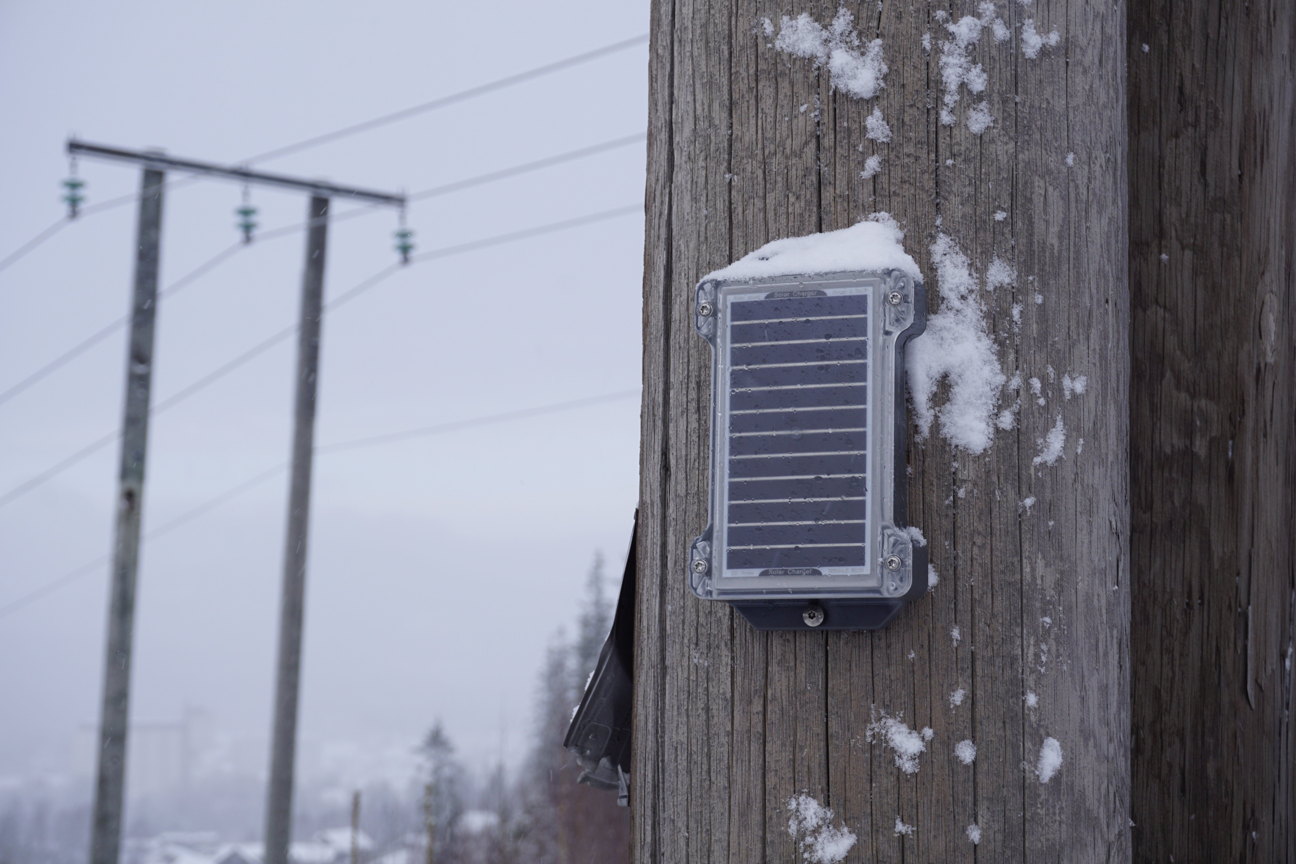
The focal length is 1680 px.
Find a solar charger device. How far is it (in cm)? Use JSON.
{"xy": [809, 448], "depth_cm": 86.0}
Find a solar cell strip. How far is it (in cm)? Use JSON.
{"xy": [797, 307], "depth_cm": 87.7}
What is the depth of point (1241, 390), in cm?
101.9
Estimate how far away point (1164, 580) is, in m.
0.994
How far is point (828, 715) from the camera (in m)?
0.861
